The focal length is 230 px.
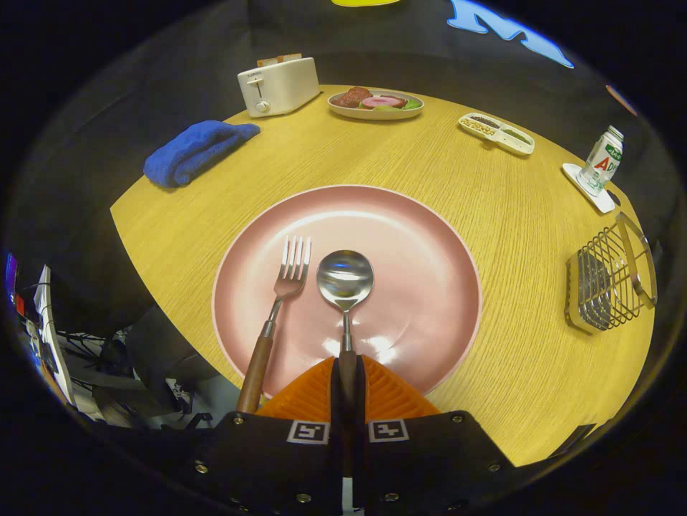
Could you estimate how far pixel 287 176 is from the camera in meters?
0.261

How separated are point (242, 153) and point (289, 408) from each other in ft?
1.232

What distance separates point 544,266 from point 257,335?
262 millimetres

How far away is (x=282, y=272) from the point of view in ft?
0.581

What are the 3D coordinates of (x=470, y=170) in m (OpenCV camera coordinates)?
(0.163, -0.132, 0.254)

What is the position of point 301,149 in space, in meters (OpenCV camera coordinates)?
(-0.061, -0.179, 0.300)

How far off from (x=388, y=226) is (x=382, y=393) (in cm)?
14.7

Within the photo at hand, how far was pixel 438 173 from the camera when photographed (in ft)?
0.828

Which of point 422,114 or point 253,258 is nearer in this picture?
point 253,258

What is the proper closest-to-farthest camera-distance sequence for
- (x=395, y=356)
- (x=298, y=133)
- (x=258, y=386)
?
(x=258, y=386), (x=395, y=356), (x=298, y=133)

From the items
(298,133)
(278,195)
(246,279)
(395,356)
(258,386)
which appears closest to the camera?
(258,386)

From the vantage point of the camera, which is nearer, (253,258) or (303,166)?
(253,258)

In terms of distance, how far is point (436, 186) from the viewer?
9.32 inches

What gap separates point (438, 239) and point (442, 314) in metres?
0.068

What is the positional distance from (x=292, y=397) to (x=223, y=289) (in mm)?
108

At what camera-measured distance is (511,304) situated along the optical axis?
0.151m

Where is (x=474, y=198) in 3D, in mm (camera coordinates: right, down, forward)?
(144, -76, 223)

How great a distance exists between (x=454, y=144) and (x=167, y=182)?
0.428 m

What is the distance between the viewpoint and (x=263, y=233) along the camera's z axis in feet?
0.623

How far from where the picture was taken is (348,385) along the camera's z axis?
102 millimetres

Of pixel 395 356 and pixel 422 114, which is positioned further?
pixel 422 114

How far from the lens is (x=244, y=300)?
0.165 metres

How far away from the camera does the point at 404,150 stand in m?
0.286
